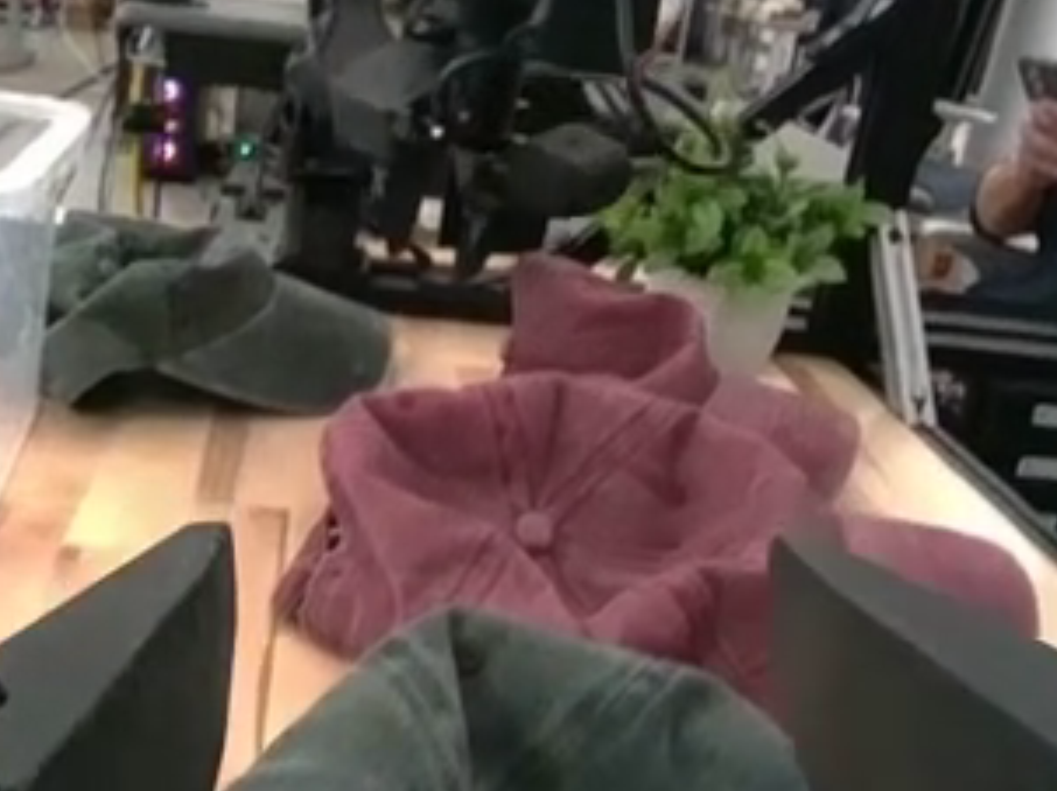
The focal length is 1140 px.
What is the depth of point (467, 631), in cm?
30.2
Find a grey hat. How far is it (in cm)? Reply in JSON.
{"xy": [467, 761], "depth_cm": 27.1}
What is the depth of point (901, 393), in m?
0.624
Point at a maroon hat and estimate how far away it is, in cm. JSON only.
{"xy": [593, 323], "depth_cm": 56.7}
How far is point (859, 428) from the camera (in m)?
0.606
